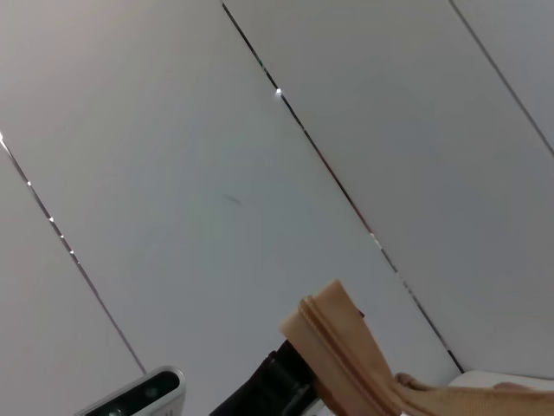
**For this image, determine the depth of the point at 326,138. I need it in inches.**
32.1 inches

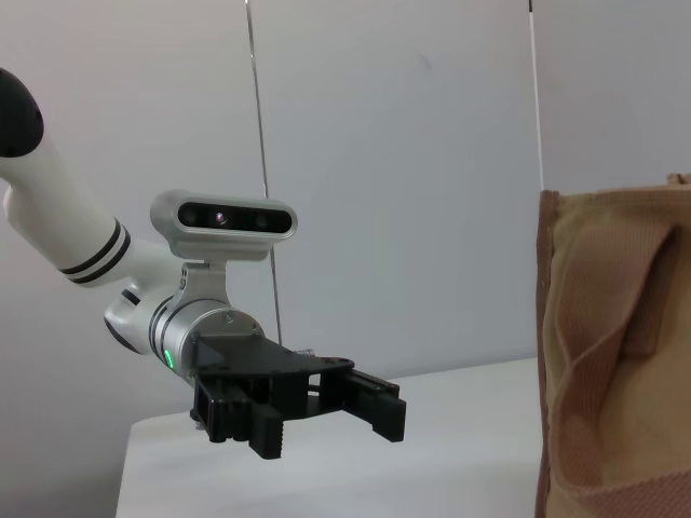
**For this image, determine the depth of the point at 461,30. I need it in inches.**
35.1 inches

